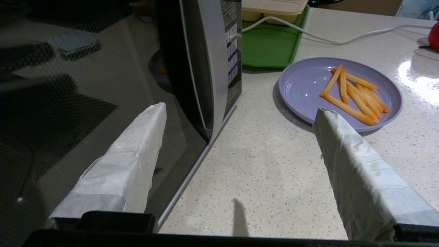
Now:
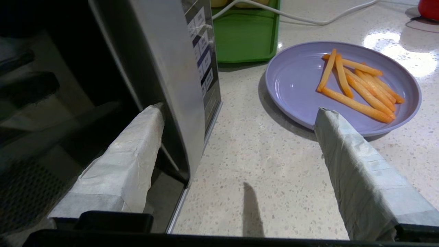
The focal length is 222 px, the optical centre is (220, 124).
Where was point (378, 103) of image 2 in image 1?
[368, 110]
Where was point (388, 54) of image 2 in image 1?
[389, 74]
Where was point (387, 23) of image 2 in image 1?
[397, 48]
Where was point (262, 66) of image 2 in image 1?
[280, 72]
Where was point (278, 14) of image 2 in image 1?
[301, 32]
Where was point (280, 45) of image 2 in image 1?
[297, 57]
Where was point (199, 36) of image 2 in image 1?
[230, 42]
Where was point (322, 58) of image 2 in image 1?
[330, 71]
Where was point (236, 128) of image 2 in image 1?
[250, 116]
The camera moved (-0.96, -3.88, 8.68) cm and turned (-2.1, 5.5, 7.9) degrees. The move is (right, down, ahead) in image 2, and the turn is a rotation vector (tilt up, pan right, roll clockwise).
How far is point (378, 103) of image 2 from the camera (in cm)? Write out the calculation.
Same point in image 1: (368, 110)
Lens distortion: small
Corrected for the turn = (368, 110) rotated by (2.1, -5.5, -7.9) degrees = (336, 85)
Disparity in x = 336 − 378 = -42 px
Pixels from centre = 336 − 220 = 116 px
Depth = (focal length × move right − pixels from centre × move ahead) ÷ disparity = (222 × (-0.96) − 116 × 8.68) ÷ (-42) = (-213.12 − 1006.88) ÷ (-42) = -1220 ÷ (-42) = 29.0 cm
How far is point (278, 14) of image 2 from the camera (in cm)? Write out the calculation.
Same point in image 1: (301, 32)
Lens distortion: small
Corrected for the turn = (301, 32) rotated by (2.1, -5.5, -7.9) degrees = (265, 16)
Disparity in x = 265 − 278 = -13 px
Pixels from centre = 265 − 220 = 45 px
Depth = (focal length × move right − pixels from centre × move ahead) ÷ disparity = (222 × (-0.96) − 45 × 8.68) ÷ (-13) = (-213.12 − 390.6) ÷ (-13) = -603.72 ÷ (-13) = 46.4 cm
